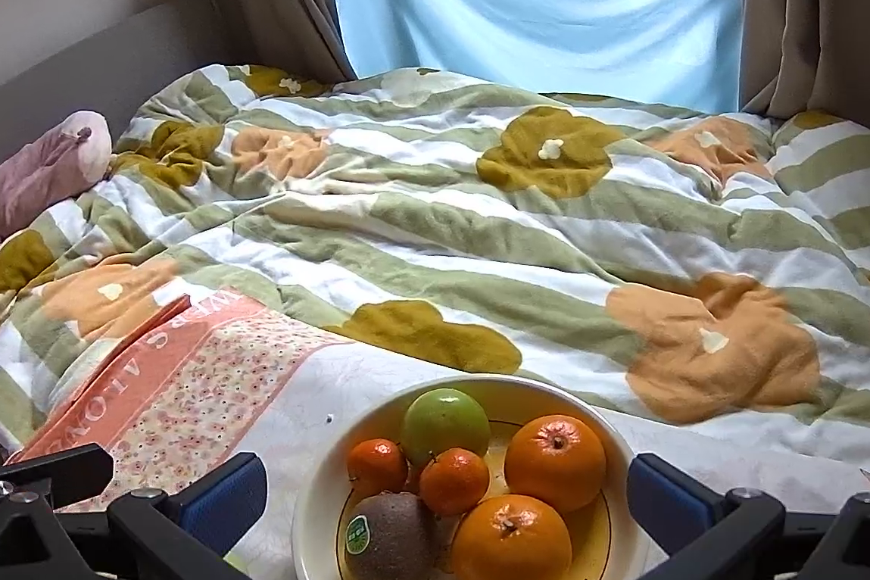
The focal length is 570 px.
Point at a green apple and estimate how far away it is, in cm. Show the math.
Position in the image: (444, 418)
Edges: (402, 433), (486, 416)
Apparent span = sqrt((486 - 402)**2 + (433 - 416)**2) = 86 px
Real span ~ 5.1 cm
Distance = focal length * real span / apparent span = 570 * 5.1 / 86 = 33.8 cm
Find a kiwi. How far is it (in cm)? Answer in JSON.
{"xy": [389, 537], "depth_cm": 27.8}
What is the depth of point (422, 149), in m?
1.069
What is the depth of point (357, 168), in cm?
105.2
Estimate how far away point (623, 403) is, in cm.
58.8
